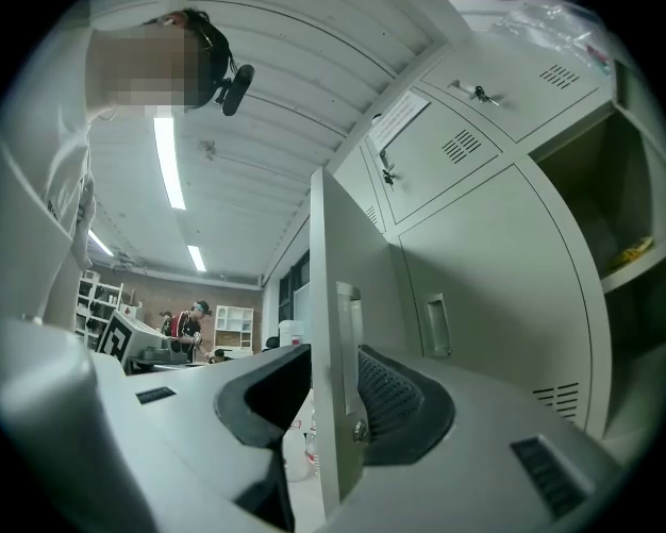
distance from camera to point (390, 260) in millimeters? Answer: 335 millimetres.
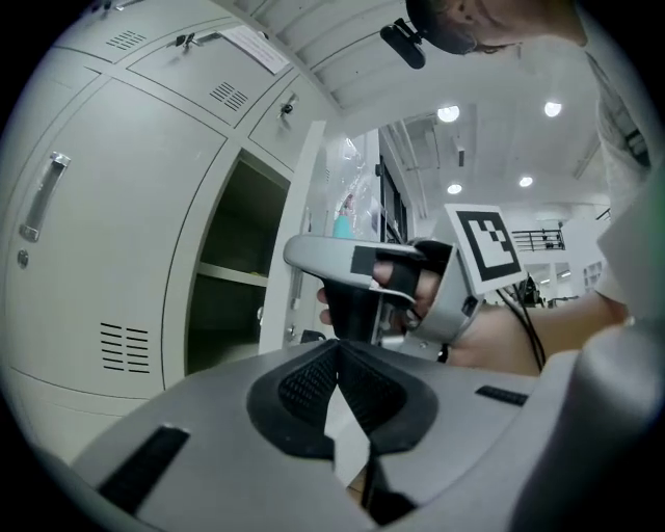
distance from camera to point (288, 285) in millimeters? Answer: 125 millimetres.
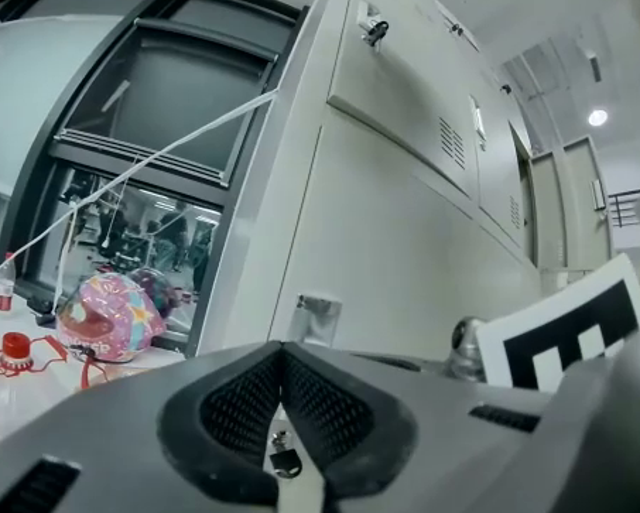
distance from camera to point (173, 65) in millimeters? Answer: 687 millimetres.
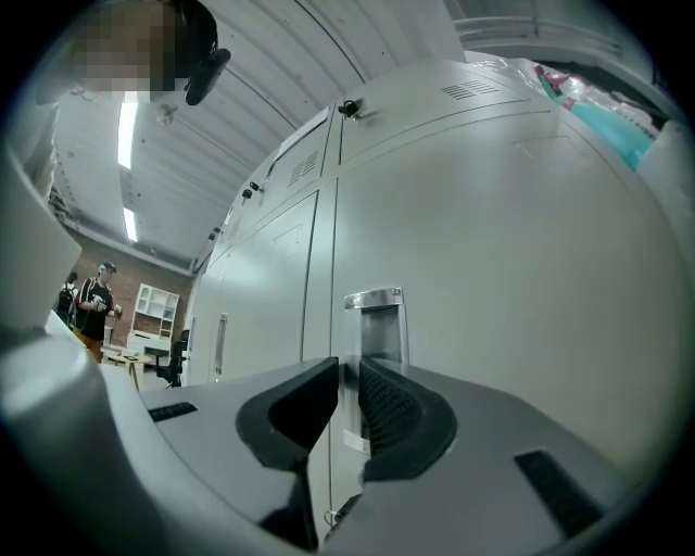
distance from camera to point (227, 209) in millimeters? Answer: 2004 millimetres.
